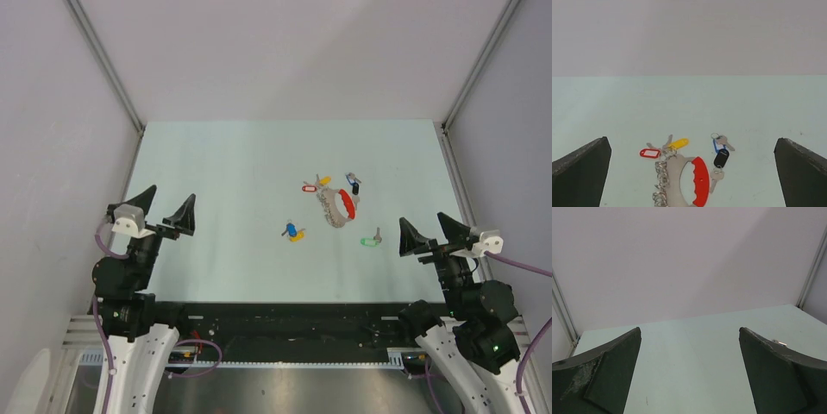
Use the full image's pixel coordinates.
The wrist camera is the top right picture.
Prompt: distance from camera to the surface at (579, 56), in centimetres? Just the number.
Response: 88.9

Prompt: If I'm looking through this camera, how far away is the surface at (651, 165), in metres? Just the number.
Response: 0.579

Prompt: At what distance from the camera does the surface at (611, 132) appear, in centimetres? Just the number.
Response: 68.2

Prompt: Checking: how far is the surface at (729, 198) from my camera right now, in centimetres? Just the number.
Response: 49.0

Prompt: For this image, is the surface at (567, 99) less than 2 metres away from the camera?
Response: Yes.

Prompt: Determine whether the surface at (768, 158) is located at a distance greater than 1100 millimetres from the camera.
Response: No.

